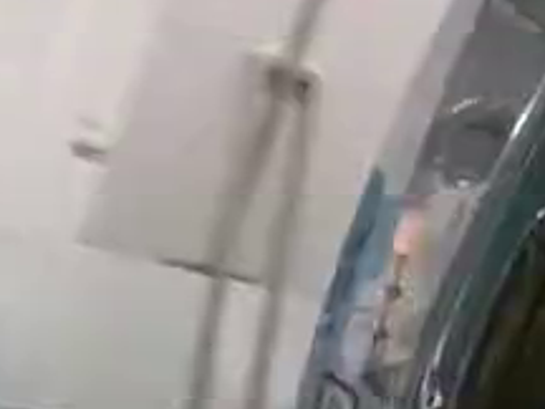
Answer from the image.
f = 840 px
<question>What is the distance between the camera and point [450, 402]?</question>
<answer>16.6 centimeters</answer>
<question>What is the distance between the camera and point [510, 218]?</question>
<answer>16.4 centimeters</answer>
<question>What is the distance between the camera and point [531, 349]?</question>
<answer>16.6 centimeters</answer>
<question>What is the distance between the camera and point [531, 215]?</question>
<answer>16.5 centimeters</answer>
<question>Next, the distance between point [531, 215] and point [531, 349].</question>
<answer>2.6 centimeters</answer>
